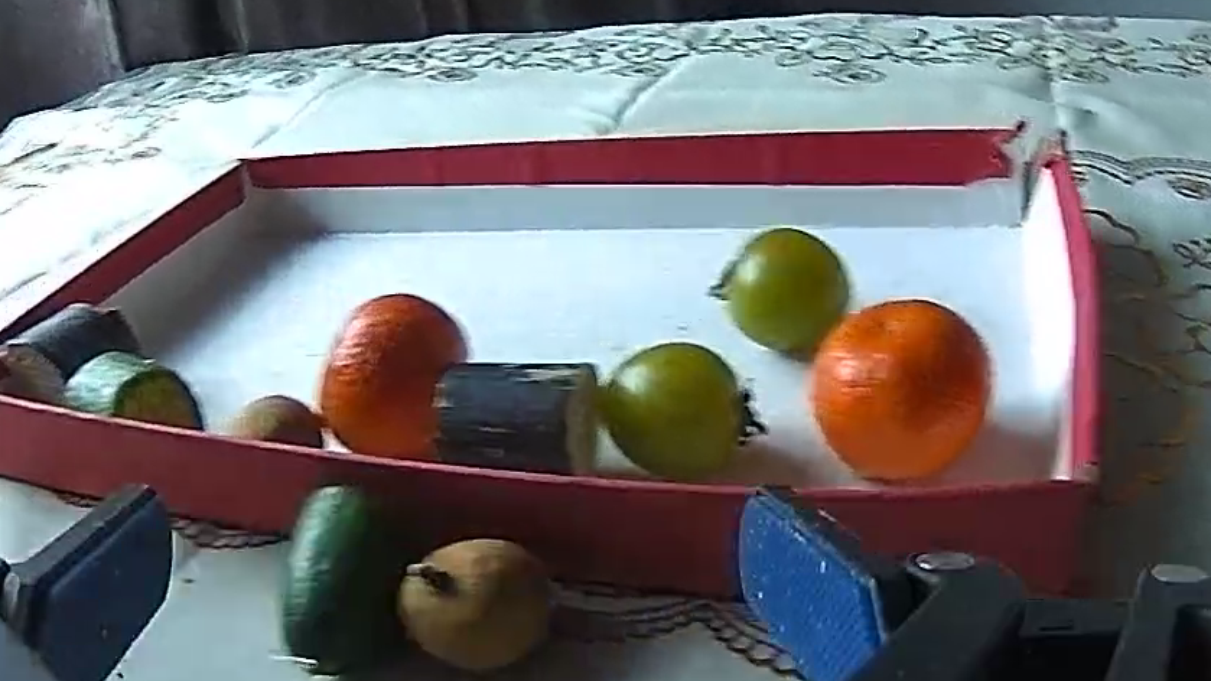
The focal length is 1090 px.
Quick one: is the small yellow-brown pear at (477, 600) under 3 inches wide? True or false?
True.
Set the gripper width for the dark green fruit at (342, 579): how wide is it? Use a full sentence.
The real width of the dark green fruit at (342, 579) is roughly 1 inch.
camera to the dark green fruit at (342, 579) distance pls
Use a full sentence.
Seen from the camera, the dark green fruit at (342, 579) lies at a depth of 8 inches.
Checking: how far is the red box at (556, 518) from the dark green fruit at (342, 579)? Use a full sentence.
The distance of the red box at (556, 518) from the dark green fruit at (342, 579) is about 2 inches.
